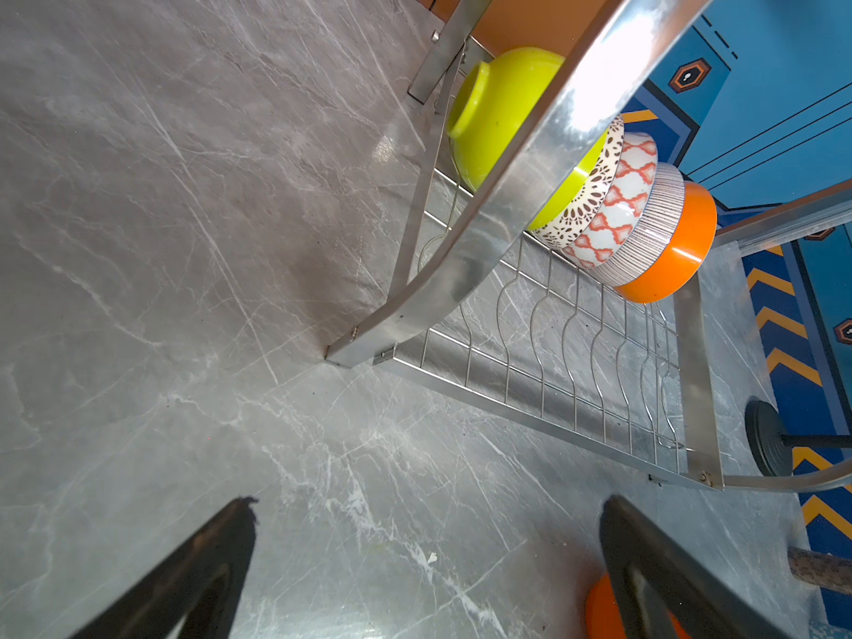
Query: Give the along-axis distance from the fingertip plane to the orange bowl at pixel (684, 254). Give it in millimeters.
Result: 232 mm
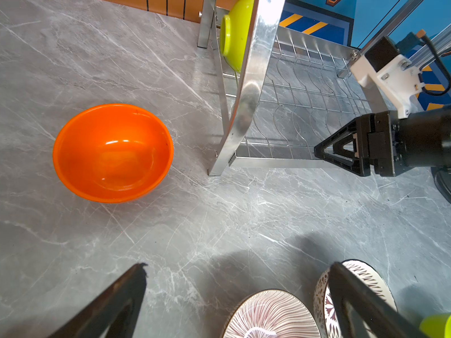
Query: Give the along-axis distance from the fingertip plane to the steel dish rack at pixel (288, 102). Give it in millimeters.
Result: 361 mm
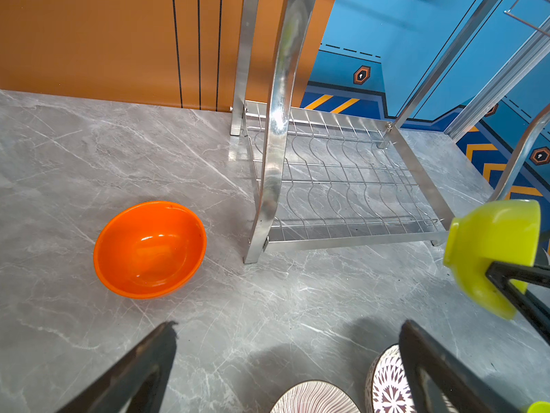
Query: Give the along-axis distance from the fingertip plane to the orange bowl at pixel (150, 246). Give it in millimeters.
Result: 171 mm
